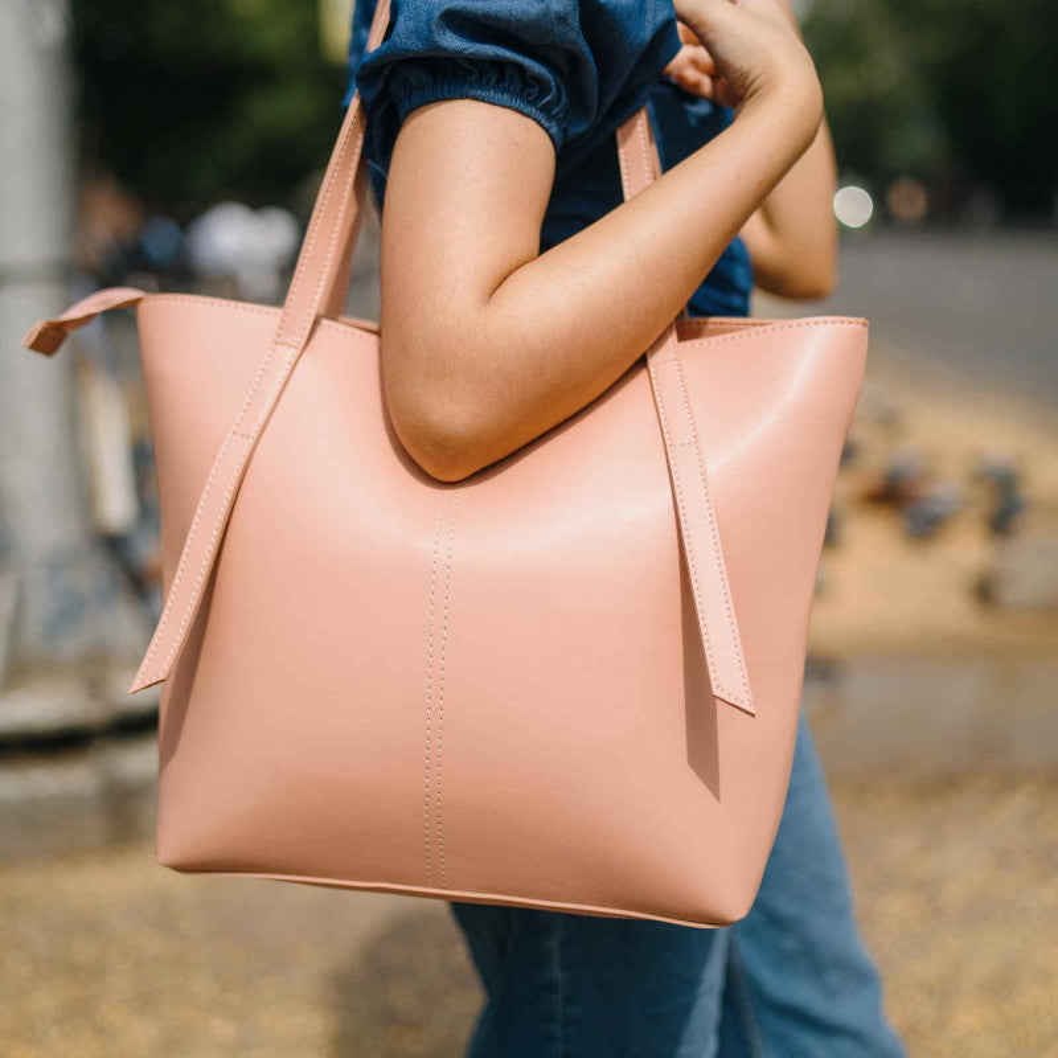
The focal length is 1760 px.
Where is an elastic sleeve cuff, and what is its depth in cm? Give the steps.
Position in the image: (456, 85)
Opposite edges: (364, 101), (562, 90)
Size in the image = √((562 − 364)² + (101 − 90)²) = 198 px
True size ≈ 10.5 cm
Distance = focal length × true size ÷ size in the image = 1760 × 10.5 ÷ 198 = 93.3 cm
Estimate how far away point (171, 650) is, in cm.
99.5
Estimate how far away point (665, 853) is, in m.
0.961
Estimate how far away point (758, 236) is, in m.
1.229
